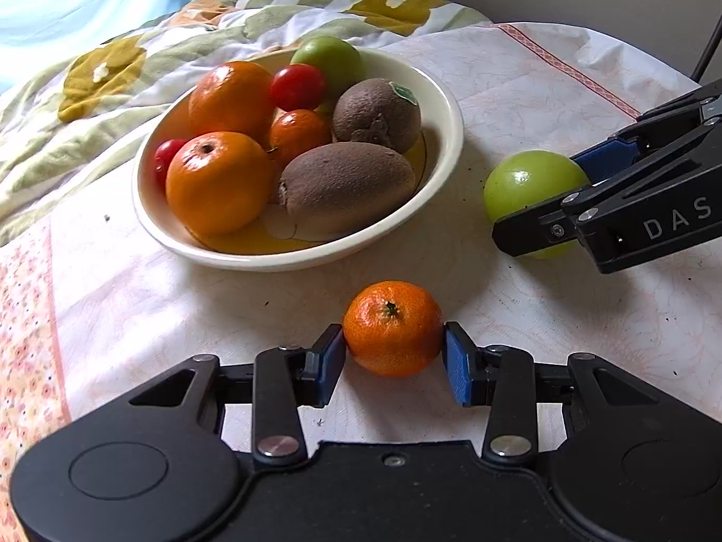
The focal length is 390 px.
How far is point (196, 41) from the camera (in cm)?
63.4
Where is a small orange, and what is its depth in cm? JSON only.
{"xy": [393, 328], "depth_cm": 13.3}
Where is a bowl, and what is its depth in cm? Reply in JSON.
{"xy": [443, 119], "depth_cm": 22.3}
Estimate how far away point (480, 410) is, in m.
0.15
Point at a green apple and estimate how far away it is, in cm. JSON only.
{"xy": [527, 178], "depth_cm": 17.2}
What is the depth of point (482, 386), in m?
0.10
